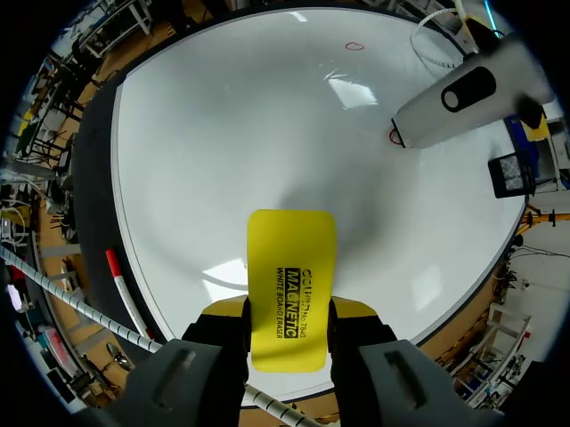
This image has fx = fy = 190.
Find the real distance, not the image one, between the surface at <240, 300> and the surface at <310, 177>. Answer in m. A rough figure will do. Just the number.
0.12
What distance is the yellow eraser at <292, 266> from the camera at? Answer in m. A rough figure will do. Just the number.
0.09
What is the Euclidean distance between the surface at <407, 284> and the yellow eraser at <292, 266>? Answer in m. A rough figure will do. Just the number.
0.16
Does the surface at <335, 327> or the surface at <215, 117> sit farther from the camera?
surface at <215, 117>
What distance is the surface at <407, 284> from the camera at? Answer in m. A rough figure will do. Just the number.
0.17
Who's farther from the camera here, the surface at <310, 177> or the surface at <240, 300>?
surface at <310, 177>
